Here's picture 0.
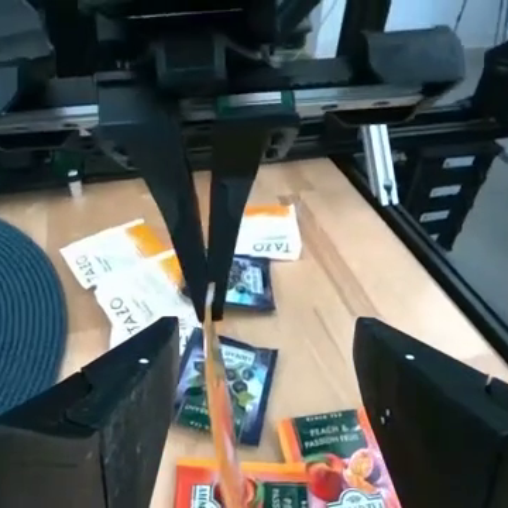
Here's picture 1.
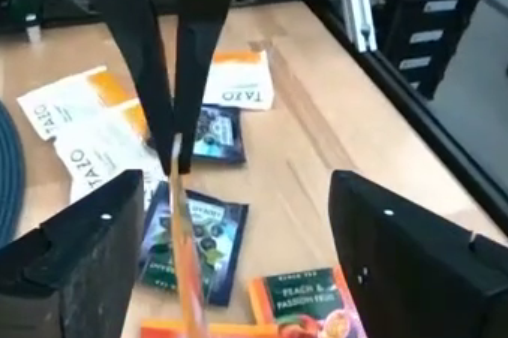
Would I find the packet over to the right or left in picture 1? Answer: Left.
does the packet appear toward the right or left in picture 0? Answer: Left.
